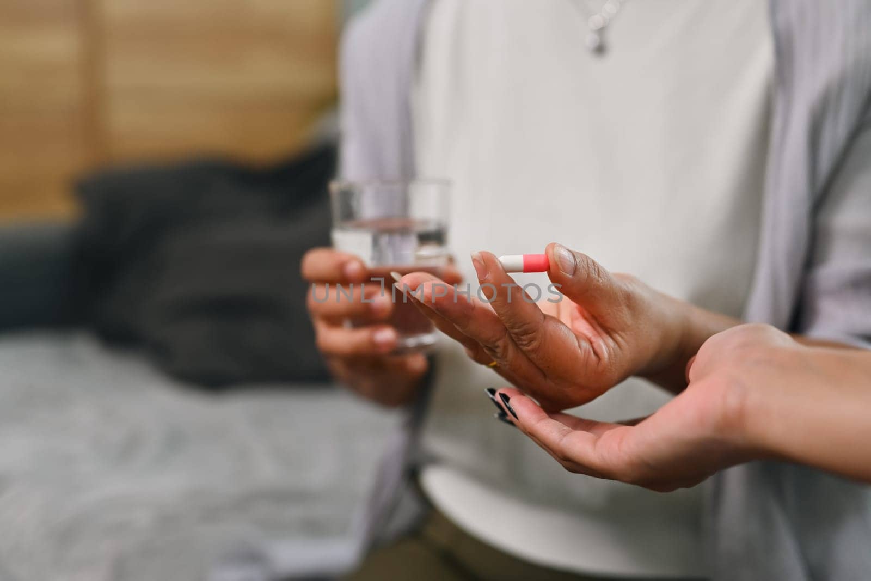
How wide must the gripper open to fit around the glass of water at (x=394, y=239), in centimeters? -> around 7.1cm
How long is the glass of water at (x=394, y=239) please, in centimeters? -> around 11.0cm
